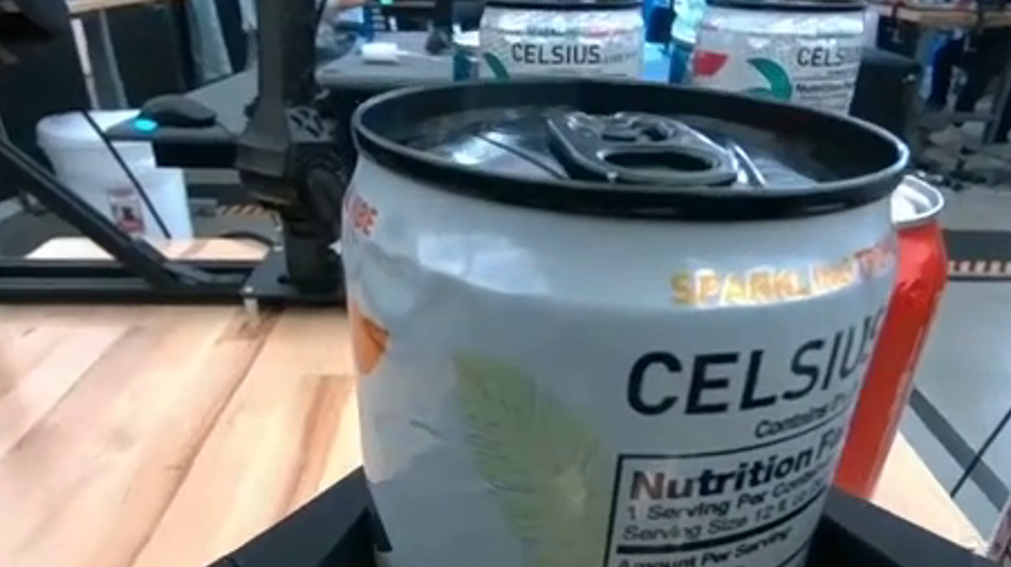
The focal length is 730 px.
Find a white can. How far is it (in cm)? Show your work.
Pixel: (776, 41)
Endpoints: (699, 28), (860, 58)
Span in the image = √((860 − 699)² + (58 − 28)²) = 164 px
True span ≈ 5.5 cm
Depth = focal length × true span / span in the image = 730 × 5.5 / 164 = 24.5 cm
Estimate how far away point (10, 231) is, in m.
2.909
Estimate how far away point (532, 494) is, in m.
0.069
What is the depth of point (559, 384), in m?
0.063
